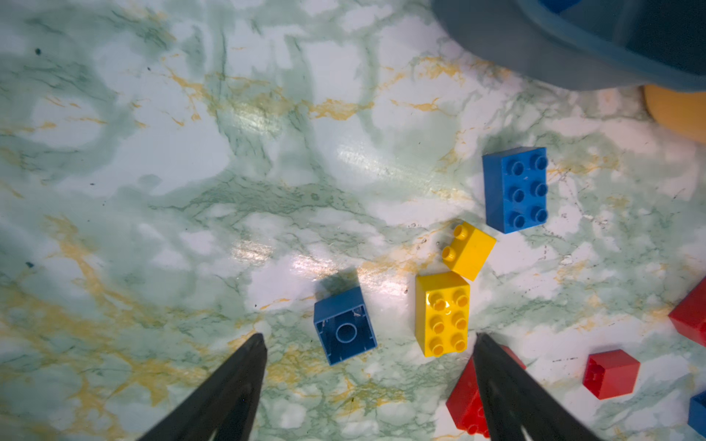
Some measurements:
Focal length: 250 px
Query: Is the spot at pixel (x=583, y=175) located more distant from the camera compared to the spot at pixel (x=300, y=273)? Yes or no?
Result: Yes.
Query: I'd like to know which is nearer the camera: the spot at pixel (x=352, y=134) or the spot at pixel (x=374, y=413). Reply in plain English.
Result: Comparing the spot at pixel (x=352, y=134) and the spot at pixel (x=374, y=413), the smaller distance from the camera belongs to the spot at pixel (x=352, y=134).
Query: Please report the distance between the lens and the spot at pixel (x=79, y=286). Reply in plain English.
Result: Looking through the camera, the spot at pixel (x=79, y=286) is about 0.141 m away.
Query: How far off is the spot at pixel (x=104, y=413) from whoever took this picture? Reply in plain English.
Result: The spot at pixel (x=104, y=413) sits 0.159 m from the camera.
